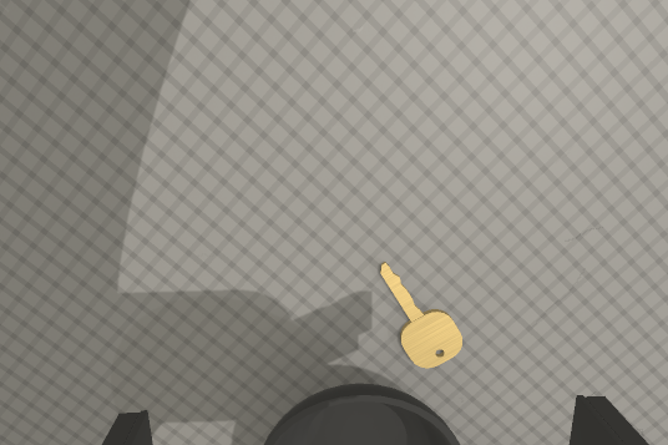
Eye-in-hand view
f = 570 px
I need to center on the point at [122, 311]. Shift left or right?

Left.

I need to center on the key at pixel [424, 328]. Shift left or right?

Right.

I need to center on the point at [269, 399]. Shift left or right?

Left.

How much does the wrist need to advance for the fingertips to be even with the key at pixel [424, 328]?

0.116 meters.

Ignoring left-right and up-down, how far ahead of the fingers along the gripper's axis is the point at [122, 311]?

0.122 meters.

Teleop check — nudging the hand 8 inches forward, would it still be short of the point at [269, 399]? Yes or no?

No.

